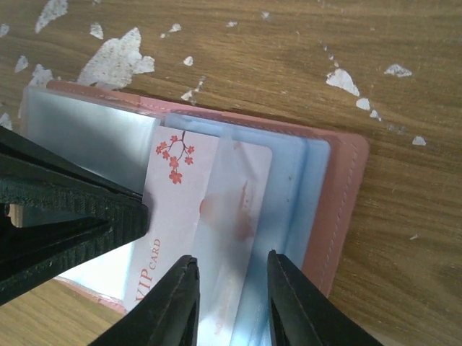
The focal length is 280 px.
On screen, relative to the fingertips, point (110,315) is lower.
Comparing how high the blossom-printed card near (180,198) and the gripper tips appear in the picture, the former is higher.
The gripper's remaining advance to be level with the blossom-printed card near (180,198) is 1.2 in.
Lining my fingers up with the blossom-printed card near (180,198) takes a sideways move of 0.9 in left.
